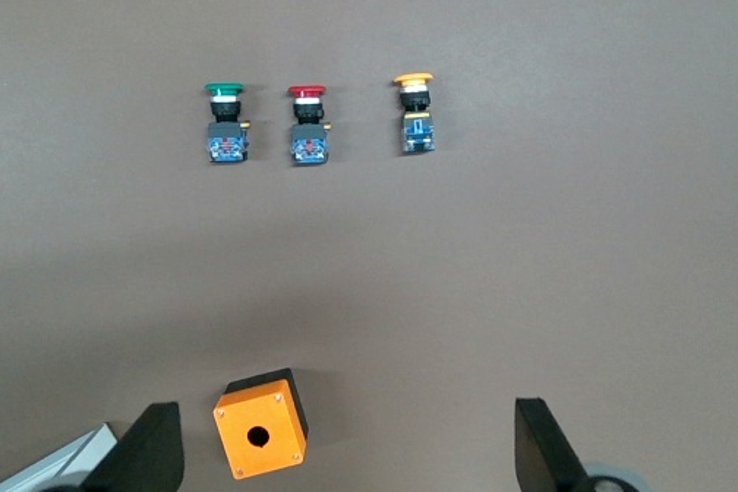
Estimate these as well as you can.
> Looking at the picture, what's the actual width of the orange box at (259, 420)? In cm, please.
8.3 cm.
